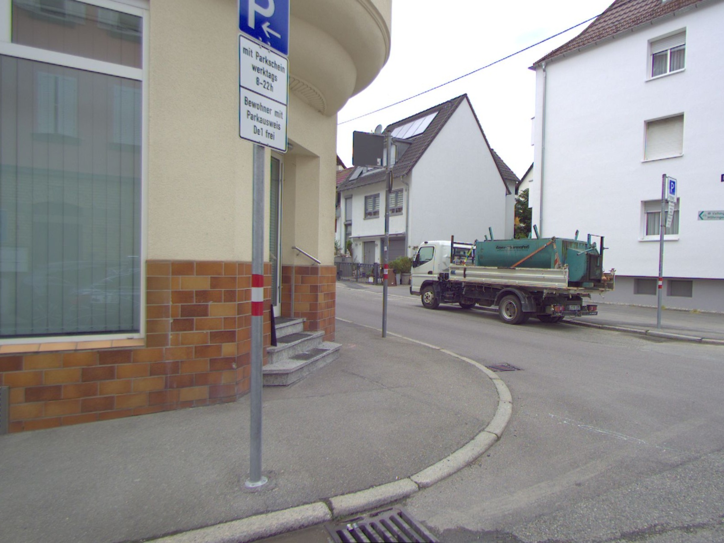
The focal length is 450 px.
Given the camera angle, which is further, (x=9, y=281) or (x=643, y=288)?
(x=643, y=288)

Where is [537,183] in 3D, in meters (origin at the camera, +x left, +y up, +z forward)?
(-7.61, 3.69, 18.88)

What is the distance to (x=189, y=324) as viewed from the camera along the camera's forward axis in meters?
4.18

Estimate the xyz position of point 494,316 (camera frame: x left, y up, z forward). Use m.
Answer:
(-3.68, -1.19, 12.15)

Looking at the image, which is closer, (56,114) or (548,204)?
(56,114)

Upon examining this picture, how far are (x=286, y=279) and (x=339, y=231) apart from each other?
2592cm

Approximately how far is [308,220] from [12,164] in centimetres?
316

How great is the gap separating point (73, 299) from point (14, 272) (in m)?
0.49

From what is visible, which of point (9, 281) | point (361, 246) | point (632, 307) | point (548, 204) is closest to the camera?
point (9, 281)

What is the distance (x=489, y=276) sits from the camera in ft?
39.4

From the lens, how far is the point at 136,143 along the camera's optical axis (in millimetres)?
4030

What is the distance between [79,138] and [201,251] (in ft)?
4.60

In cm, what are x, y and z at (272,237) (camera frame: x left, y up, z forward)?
(120, 44, 612)

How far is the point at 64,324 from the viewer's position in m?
4.13

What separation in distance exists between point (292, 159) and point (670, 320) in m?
10.7

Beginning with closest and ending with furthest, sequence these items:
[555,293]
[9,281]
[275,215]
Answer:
[9,281], [275,215], [555,293]

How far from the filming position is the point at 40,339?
3.77m

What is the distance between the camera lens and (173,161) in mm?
4104

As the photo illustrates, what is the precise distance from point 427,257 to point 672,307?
8.24m

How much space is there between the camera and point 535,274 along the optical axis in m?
10.7

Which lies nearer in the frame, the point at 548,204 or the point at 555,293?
the point at 555,293

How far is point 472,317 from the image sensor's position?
11.5 metres

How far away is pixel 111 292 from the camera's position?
13.9ft
